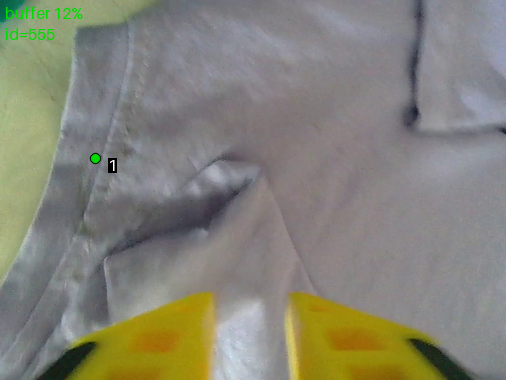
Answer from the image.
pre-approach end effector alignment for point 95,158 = 6.0 cm left, then 3.1 cm up
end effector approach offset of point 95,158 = 4.5 cm
